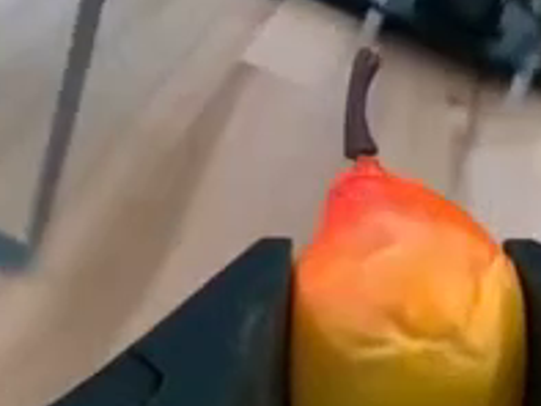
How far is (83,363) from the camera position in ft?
1.05

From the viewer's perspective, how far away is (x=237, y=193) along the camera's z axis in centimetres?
41.8

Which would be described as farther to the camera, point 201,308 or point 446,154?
point 446,154

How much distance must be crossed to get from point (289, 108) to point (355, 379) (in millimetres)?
403

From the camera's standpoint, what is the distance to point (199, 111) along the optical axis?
0.46m

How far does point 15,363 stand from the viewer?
31.4 centimetres

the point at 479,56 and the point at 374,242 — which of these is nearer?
the point at 374,242

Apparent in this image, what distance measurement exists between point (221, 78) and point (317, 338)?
406 mm

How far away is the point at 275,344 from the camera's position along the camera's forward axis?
89 millimetres

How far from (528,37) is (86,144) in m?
0.33

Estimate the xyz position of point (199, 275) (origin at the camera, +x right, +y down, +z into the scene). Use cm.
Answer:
(-2.9, 2.9, 37.0)

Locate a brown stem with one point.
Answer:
[361, 119]

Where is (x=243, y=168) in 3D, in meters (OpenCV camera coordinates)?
(-0.013, -0.017, 0.434)

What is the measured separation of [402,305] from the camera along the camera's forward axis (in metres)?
0.09

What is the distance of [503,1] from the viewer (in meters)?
0.59

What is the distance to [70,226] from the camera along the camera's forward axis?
37.1 centimetres

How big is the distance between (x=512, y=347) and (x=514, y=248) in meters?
0.01
